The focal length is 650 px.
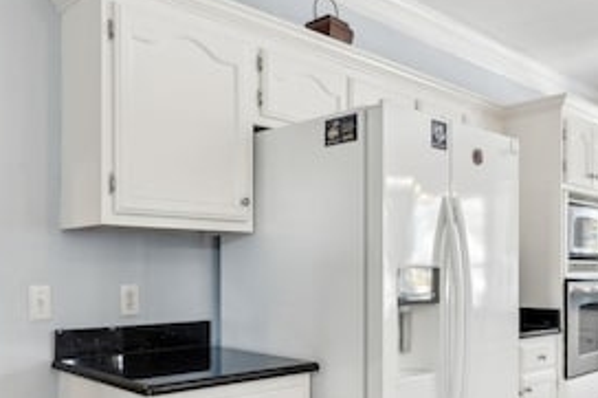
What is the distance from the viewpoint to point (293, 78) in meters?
2.66

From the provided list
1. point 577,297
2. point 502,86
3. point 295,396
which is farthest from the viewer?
point 502,86

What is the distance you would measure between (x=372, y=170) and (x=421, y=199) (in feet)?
0.74

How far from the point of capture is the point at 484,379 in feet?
8.05

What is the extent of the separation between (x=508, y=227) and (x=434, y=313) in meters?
0.58

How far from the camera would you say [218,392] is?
1.84 meters

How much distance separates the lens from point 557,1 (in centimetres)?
390

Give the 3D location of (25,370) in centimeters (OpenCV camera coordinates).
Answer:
(-92, 58, 208)

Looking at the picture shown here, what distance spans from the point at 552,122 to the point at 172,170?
258cm

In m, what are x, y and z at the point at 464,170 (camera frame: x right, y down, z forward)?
(0.60, -0.09, 2.43)

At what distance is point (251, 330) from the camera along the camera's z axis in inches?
96.3

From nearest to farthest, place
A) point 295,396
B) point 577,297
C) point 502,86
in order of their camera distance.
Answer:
point 295,396 < point 577,297 < point 502,86

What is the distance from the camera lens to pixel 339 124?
2.22 metres

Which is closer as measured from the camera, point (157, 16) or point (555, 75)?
point (157, 16)

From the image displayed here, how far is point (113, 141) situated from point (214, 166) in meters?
0.39

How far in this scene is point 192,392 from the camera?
1.78 meters

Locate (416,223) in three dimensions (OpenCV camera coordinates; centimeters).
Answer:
(39, 9, 220)

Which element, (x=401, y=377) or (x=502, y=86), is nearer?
(x=401, y=377)

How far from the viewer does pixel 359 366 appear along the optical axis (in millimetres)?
2066

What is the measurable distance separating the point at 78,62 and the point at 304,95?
914mm

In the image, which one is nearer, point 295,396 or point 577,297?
point 295,396

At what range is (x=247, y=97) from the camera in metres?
2.46

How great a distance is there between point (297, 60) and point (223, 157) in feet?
1.94
